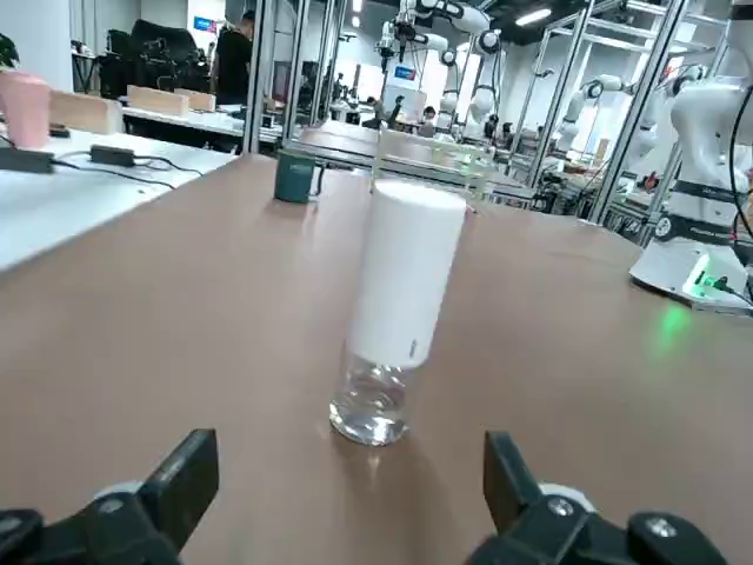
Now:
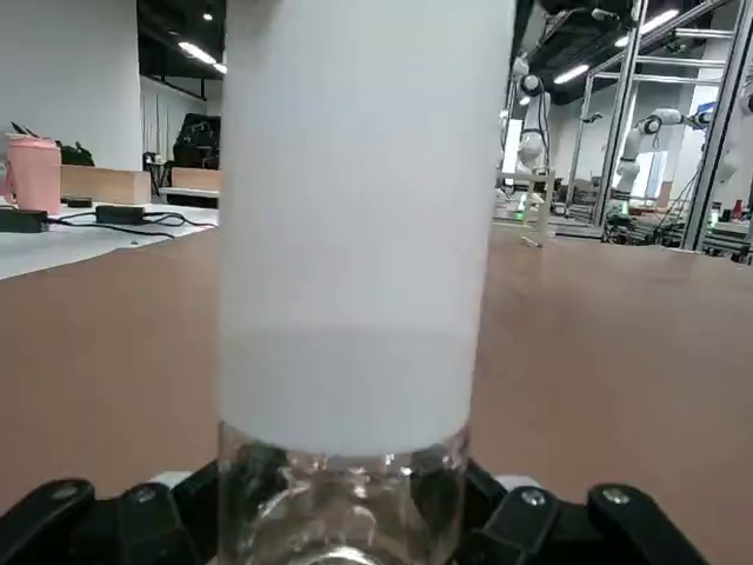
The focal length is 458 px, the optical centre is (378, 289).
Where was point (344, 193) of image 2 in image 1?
[397, 292]
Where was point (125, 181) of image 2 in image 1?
[99, 112]
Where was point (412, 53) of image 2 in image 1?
[419, 259]
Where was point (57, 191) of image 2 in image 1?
[46, 126]
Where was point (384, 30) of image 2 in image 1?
[413, 254]
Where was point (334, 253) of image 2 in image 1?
[392, 307]
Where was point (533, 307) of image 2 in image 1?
[461, 276]
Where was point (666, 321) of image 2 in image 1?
[547, 292]
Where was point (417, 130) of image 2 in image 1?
[418, 277]
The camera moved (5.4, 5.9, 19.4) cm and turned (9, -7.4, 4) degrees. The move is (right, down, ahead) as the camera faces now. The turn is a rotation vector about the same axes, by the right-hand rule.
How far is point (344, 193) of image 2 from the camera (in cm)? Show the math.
Same point in image 1: (397, 292)
Lens distortion: small
Without the rotation = (397, 292) rotated by (-9, 7.4, -4) degrees = (460, 362)
Disparity in y = 362 − 193 = 169 px
Pixels from centre = 362 − 289 = 73 px
Depth = (focal length × move down − pixels from centre × move ahead) / disparity = (458 × 5.9 − 73 × 19.4) / 169 = (2702.2 − 1416.2) / 169 = 1286 / 169 = 7.6 cm
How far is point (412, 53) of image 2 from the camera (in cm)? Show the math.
Same point in image 1: (419, 259)
Lens distortion: small
Without the rotation = (419, 259) rotated by (-9, 7.4, -4) degrees = (480, 326)
Disparity in y = 326 − 53 = 273 px
Pixels from centre = 326 − 289 = 37 px
Depth = (focal length × move down − pixels from centre × move ahead) / disparity = (458 × 5.9 − 37 × 19.4) / 273 = (2702.2 − 717.8) / 273 = 1984.4 / 273 = 7.3 cm
